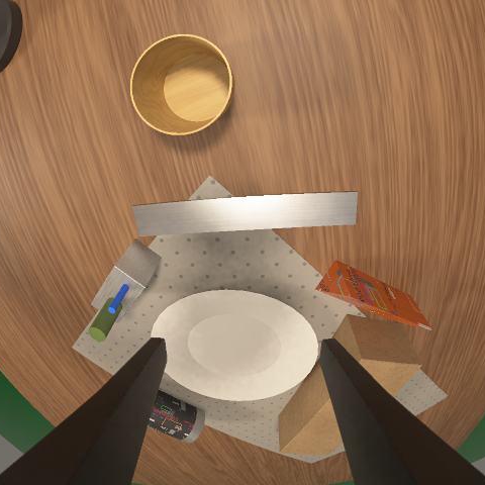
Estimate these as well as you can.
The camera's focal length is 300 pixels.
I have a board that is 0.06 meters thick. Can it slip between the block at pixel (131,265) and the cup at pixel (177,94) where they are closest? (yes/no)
Yes.
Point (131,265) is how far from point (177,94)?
Approx. 0.15 meters.
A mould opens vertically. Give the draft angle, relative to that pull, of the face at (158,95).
Approx. 6°.
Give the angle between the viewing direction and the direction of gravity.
Approx. 27°.
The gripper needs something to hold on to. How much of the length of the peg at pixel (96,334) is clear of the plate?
Approx. 0.04 meters.
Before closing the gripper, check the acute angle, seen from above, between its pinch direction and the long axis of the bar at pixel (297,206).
Approx. 5°.
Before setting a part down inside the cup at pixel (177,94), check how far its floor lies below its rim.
Approx. 0.06 meters.
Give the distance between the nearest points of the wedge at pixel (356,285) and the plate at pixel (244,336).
Approx. 0.03 meters.
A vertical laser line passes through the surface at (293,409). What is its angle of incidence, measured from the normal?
Approx. 90°.
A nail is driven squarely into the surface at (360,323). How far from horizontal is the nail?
Approx. 0°.
